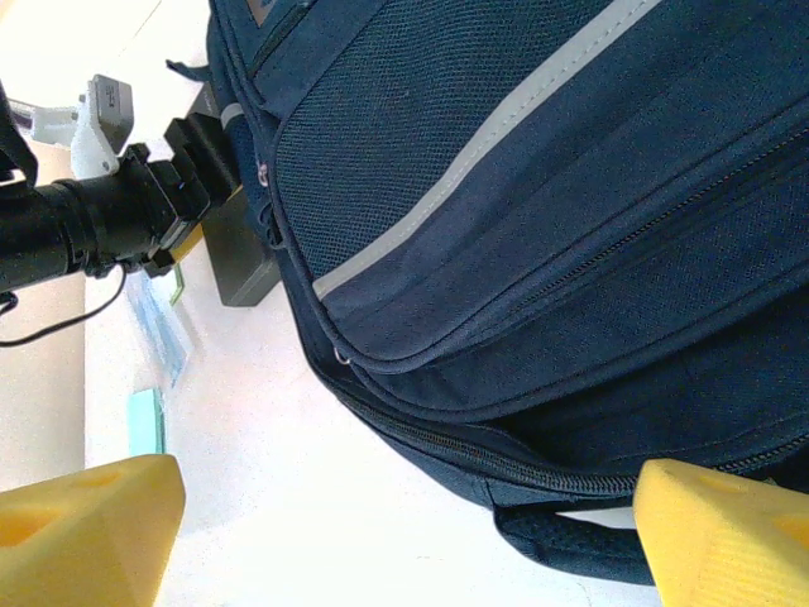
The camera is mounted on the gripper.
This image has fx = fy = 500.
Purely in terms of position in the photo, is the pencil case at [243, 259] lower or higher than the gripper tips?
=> higher
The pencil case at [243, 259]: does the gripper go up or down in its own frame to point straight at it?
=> down
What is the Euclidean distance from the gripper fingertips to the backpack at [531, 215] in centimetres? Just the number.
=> 11
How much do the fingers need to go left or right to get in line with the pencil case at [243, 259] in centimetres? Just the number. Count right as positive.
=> -12
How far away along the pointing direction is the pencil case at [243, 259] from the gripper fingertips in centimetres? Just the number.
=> 28
